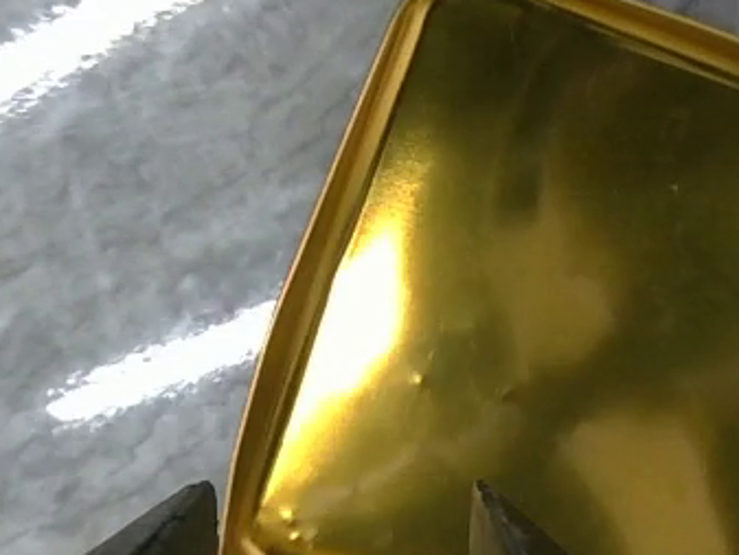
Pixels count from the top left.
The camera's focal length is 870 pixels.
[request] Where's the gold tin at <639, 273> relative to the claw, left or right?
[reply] Right.
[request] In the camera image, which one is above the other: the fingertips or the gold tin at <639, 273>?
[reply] The gold tin at <639, 273>.
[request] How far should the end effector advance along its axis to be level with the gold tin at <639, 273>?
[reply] 6.7 cm.
